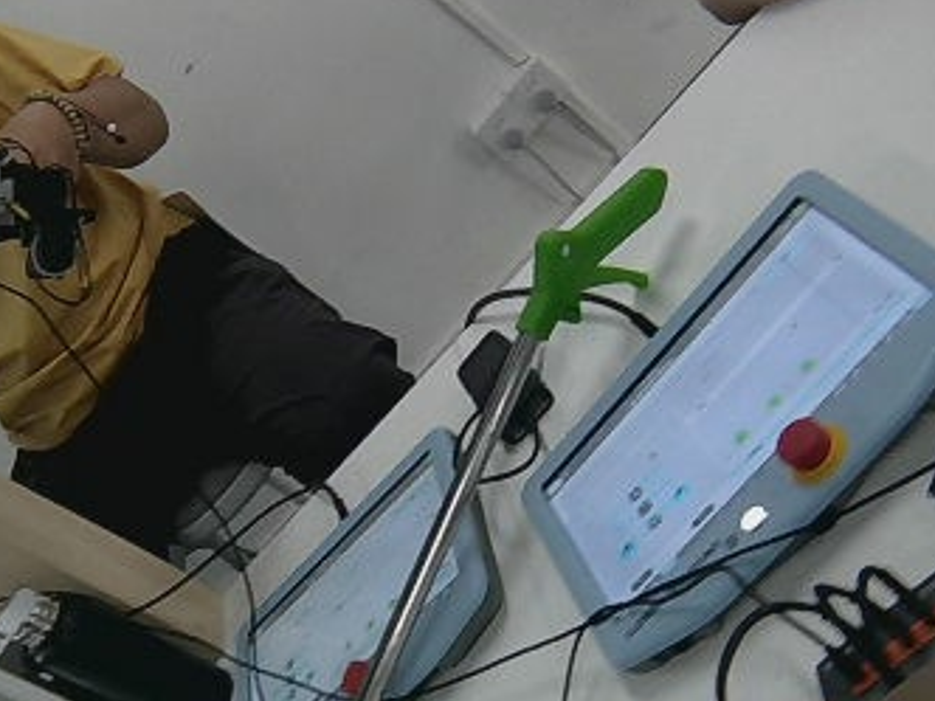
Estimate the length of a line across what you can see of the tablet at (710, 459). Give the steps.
Real size ≈ 29.5 cm
Opposite edges: (580, 605), (912, 237)
Size in pixels = √((912 − 580)² + (605 − 237)²) = 496 px
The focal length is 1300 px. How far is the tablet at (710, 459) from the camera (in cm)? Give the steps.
Distance from the camera = focal length × real size / size in pixels = 1300 × 29.5 / 496 = 77.3 cm
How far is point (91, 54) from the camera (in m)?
1.52
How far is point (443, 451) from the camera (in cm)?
106.9
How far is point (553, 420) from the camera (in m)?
1.02
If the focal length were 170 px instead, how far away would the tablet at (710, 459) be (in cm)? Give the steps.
Distance from the camera = focal length × real size / size in pixels = 170 × 29.5 / 496 = 10.1 cm
